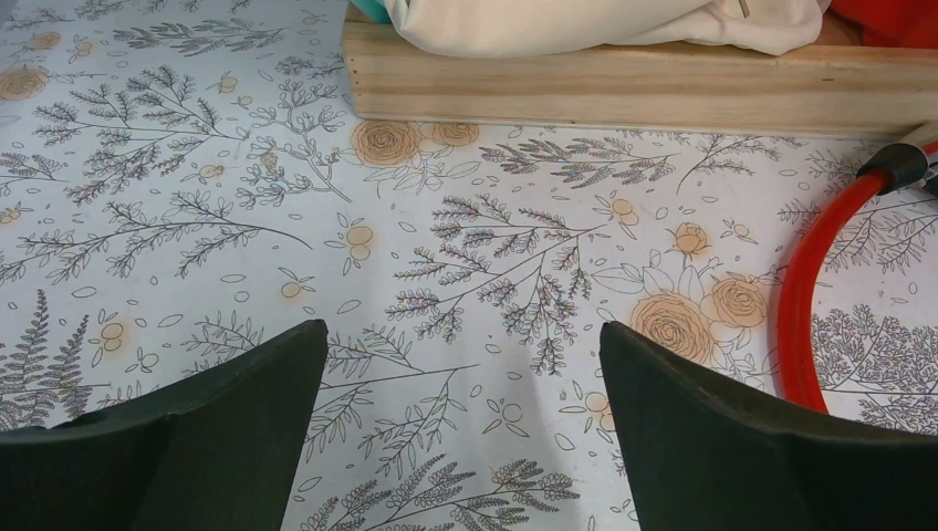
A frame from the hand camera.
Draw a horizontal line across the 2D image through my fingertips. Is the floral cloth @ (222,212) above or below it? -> above
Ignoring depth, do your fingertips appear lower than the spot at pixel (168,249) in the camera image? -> yes
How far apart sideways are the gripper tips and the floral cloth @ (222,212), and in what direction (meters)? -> left 0.125 m
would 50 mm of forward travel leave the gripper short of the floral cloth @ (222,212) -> yes
